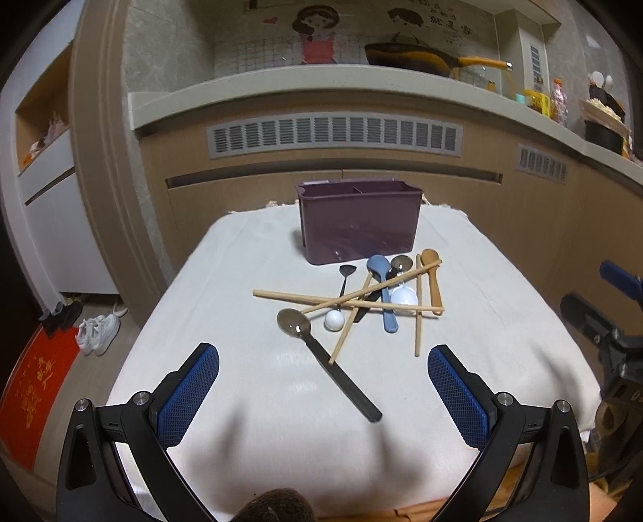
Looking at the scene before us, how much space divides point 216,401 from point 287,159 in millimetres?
477

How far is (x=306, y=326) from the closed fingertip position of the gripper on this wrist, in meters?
0.140

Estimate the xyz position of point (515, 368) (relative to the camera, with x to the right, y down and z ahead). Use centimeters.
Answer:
(21.1, 10.6, 19.3)

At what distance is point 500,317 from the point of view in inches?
10.17

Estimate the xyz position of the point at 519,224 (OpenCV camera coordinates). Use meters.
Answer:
(0.601, -0.144, 0.570)

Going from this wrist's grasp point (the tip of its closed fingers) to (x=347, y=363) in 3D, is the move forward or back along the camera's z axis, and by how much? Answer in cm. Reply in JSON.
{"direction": "forward", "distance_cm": 9.6}

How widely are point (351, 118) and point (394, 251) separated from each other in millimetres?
302

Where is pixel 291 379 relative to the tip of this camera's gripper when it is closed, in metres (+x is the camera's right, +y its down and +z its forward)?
(-0.028, 0.065, 0.082)

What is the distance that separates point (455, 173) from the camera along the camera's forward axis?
513 millimetres

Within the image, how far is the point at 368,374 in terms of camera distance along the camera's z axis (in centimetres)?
21.4

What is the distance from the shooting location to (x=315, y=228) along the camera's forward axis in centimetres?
33.4

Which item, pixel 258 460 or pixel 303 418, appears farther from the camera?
pixel 303 418

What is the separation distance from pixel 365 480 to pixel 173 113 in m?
0.675

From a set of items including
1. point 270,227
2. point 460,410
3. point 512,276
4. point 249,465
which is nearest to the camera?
point 460,410

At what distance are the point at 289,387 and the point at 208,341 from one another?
0.358ft

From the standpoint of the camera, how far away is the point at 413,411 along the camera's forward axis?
0.583 feet

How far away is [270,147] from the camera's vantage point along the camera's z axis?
48.0 centimetres

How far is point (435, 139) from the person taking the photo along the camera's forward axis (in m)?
0.464

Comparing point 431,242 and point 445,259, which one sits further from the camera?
point 431,242

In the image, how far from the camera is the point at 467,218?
51.8cm

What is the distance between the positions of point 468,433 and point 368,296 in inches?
9.66

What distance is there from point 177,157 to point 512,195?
890mm

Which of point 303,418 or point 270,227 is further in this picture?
point 270,227

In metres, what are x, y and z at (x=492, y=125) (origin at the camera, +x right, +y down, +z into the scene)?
(0.423, -0.364, 0.424)

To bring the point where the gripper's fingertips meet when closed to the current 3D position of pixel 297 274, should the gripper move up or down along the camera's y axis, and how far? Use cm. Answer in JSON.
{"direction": "up", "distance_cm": 3.0}

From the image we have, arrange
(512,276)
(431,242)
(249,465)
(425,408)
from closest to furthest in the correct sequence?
(249,465)
(425,408)
(512,276)
(431,242)

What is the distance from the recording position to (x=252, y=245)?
42.1 centimetres
